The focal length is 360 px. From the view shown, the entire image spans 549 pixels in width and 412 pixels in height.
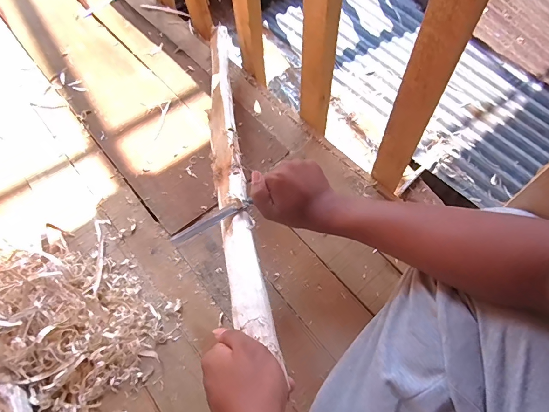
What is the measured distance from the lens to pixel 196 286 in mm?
586

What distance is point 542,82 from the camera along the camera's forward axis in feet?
4.92

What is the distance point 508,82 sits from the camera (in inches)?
59.28

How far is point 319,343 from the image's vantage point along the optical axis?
1.764 feet

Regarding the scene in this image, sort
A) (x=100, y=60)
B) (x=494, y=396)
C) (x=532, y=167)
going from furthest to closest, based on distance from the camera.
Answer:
1. (x=532, y=167)
2. (x=100, y=60)
3. (x=494, y=396)

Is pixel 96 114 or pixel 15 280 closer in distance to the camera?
pixel 15 280

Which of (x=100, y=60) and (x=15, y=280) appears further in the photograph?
(x=100, y=60)

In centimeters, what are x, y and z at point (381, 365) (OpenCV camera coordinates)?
(11.9, 17.7, 39.6)

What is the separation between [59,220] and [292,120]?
485 millimetres

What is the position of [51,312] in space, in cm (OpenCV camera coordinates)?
(-32.9, 15.7, 52.6)

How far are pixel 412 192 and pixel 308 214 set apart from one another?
88.4 centimetres

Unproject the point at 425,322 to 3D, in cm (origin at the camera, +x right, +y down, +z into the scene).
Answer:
(16.5, 12.8, 39.1)

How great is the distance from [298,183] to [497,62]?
5.102 feet

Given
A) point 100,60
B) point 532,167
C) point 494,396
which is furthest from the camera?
point 532,167

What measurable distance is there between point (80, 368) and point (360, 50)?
58.76 inches

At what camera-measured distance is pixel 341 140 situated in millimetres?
1311

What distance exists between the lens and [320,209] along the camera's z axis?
0.45 m

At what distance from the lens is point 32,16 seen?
96.6cm

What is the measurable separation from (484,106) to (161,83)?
129.6 centimetres

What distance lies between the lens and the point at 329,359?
1.733 feet

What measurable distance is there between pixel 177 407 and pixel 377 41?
155.5cm

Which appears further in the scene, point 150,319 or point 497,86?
point 497,86

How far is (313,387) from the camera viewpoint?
51.0 centimetres
